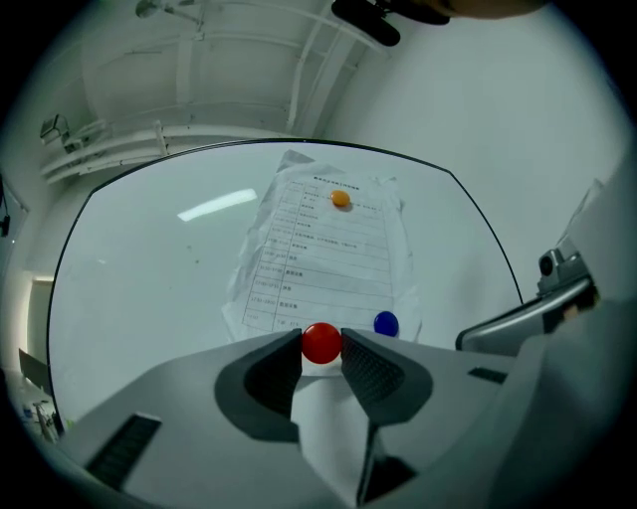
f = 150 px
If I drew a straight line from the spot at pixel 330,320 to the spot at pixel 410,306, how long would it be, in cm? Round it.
10 centimeters.
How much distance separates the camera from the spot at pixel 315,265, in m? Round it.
0.16 meters.
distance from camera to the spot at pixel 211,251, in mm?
147 millimeters.
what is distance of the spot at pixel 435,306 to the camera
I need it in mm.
164 millimeters.
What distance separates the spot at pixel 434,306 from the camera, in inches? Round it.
6 inches.
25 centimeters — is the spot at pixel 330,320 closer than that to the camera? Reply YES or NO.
YES.
